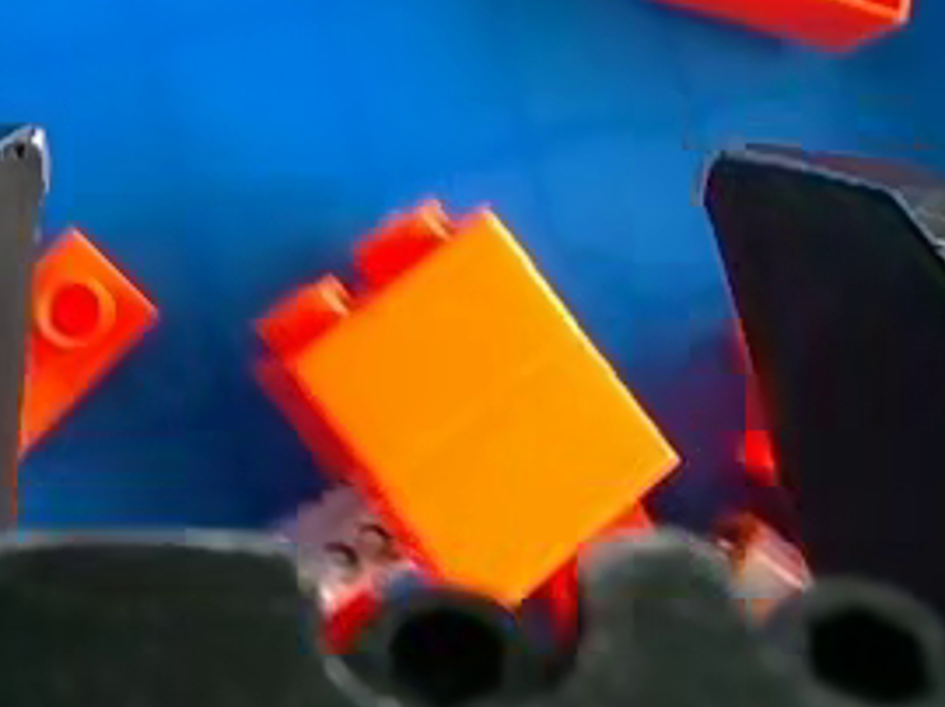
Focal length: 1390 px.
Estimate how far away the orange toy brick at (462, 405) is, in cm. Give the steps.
Physical size: about 3.0 cm
Opposite edges: (360, 483), (572, 322)
Size in the image = sqrt((572 - 360)^2 + (483 - 322)^2) = 266 px
Depth = focal length * physical size / size in the image = 1390 * 3.0 / 266 = 15.7 cm
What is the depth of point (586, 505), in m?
0.150
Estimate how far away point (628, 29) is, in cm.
19.4
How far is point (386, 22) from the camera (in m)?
0.189
